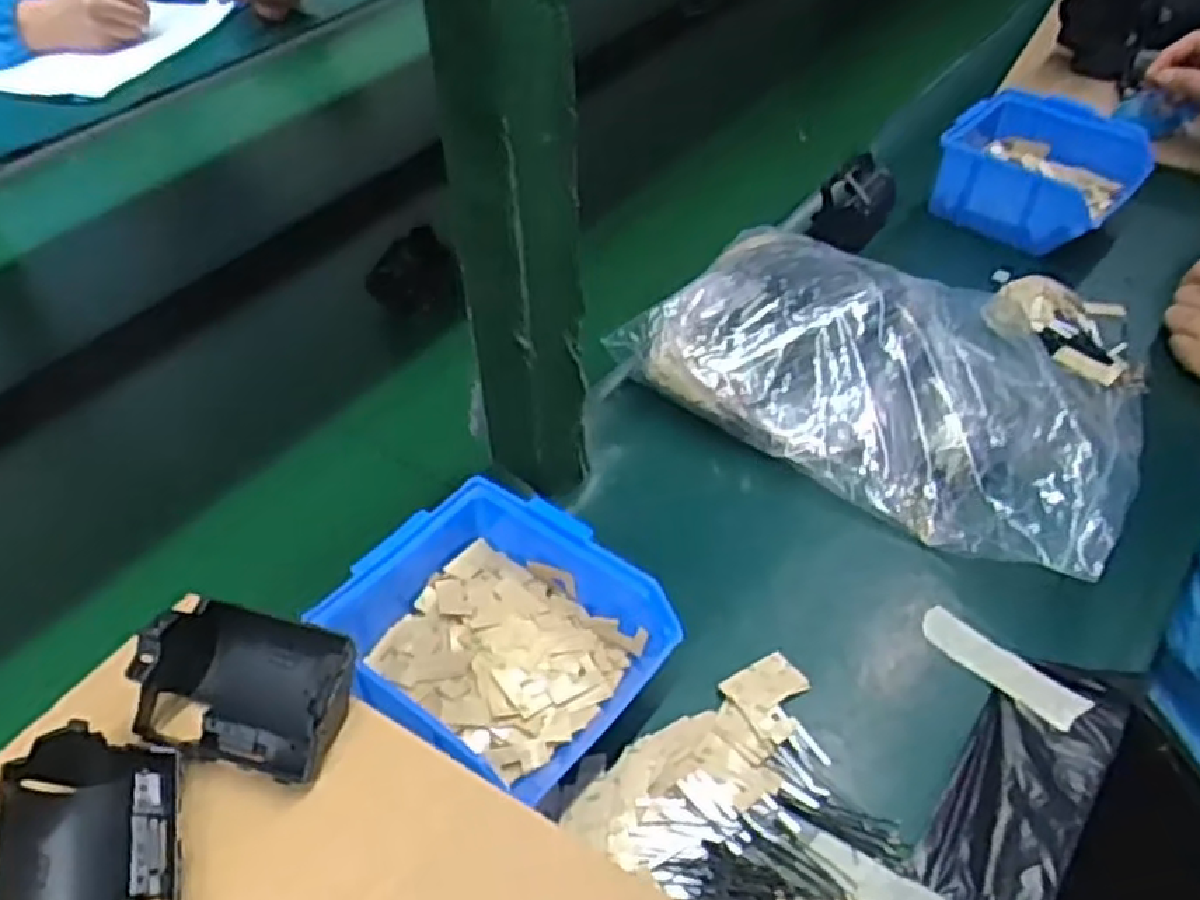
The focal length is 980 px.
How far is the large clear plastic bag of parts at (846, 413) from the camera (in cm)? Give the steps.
Endpoints: (632, 318), (1099, 578)
Real size: about 33.2 cm
Size in pixels = sqrt((1099 - 632)^2 + (578 - 318)^2) = 534 px
Depth = focal length * real size / size in pixels = 980 * 33.2 / 534 = 60.9 cm
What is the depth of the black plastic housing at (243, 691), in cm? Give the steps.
Endpoints: (132, 659), (345, 719)
Real size: about 8.1 cm
Size in pixels = sqrt((345 - 132)^2 + (719 - 659)^2) = 221 px
Depth = focal length * real size / size in pixels = 980 * 8.1 / 221 = 35.9 cm
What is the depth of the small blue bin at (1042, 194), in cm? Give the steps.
Endpoints: (941, 136), (1124, 205)
Real size: about 15.4 cm
Size in pixels = sqrt((1124 - 941)^2 + (205 - 136)^2) = 196 px
Depth = focal length * real size / size in pixels = 980 * 15.4 / 196 = 77.0 cm
